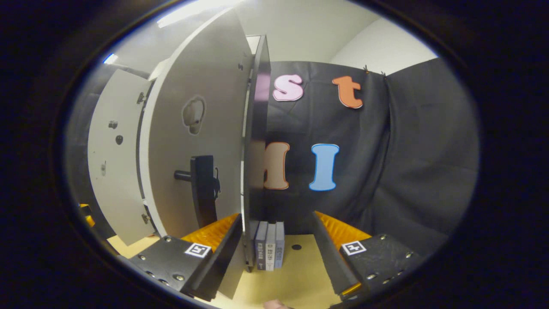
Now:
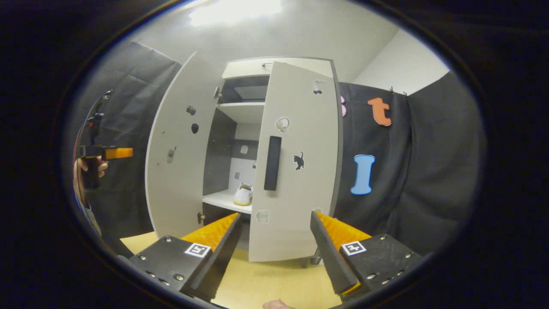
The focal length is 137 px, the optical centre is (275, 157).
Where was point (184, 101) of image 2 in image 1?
[106, 118]
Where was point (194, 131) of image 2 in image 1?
[119, 142]
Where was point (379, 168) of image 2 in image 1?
[346, 160]
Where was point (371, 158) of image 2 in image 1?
[335, 147]
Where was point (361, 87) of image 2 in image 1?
[326, 65]
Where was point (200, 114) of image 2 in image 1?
[122, 125]
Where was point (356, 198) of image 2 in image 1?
[316, 195]
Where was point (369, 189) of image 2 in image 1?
[332, 185]
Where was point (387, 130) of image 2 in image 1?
[357, 114]
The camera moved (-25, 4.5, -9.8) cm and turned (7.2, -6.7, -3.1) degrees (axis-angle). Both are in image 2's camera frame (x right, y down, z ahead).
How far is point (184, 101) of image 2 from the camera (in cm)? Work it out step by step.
Same point in image 1: (106, 118)
Lens distortion: too large to triangulate
Depth: about 32.4 cm
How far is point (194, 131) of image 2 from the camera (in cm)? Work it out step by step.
Same point in image 1: (119, 142)
Lens distortion: too large to triangulate
Depth: about 41.4 cm
